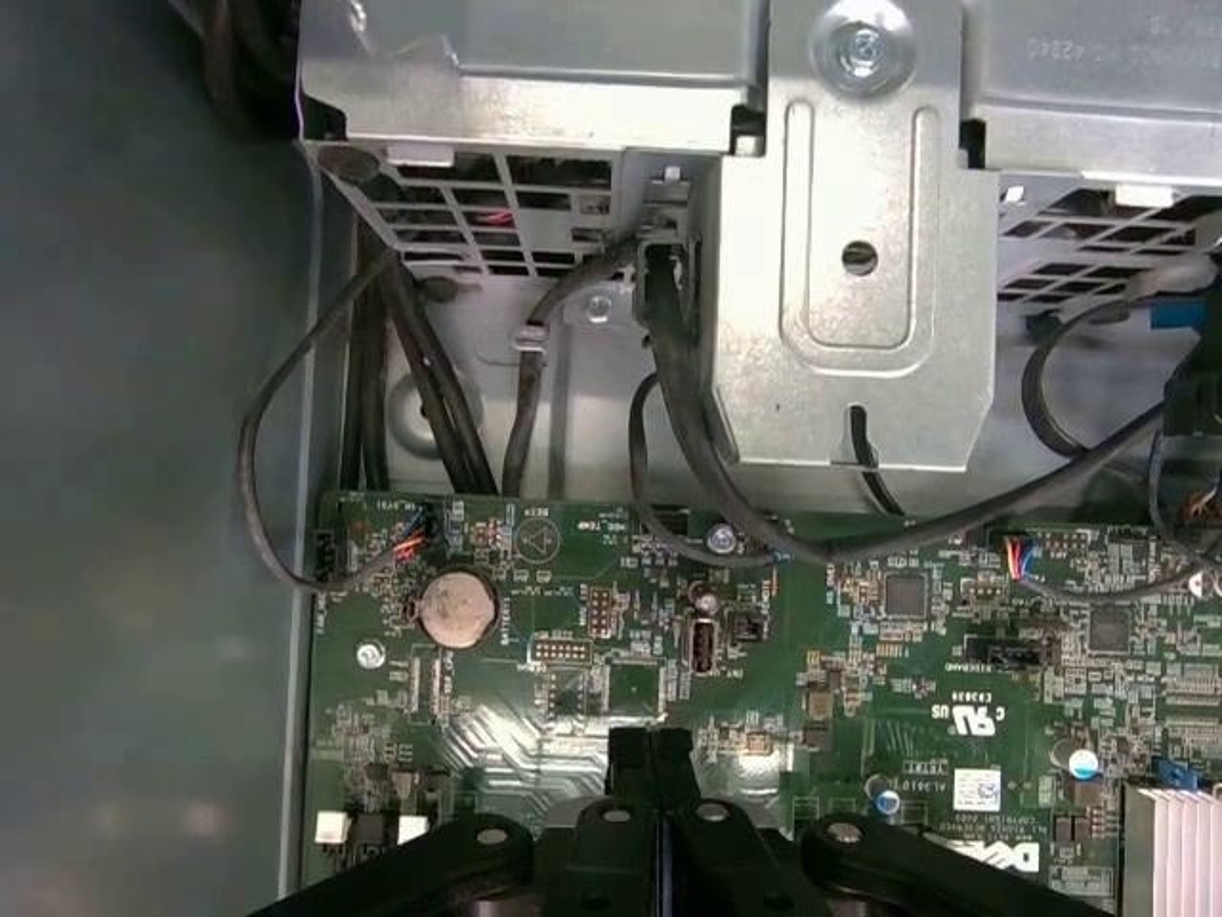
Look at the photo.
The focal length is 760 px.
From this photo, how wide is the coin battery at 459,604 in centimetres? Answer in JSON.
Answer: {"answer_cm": 2.1}
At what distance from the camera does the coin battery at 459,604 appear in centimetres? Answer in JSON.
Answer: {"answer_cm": 20.1}
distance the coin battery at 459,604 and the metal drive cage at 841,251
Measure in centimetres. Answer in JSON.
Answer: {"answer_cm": 13.0}
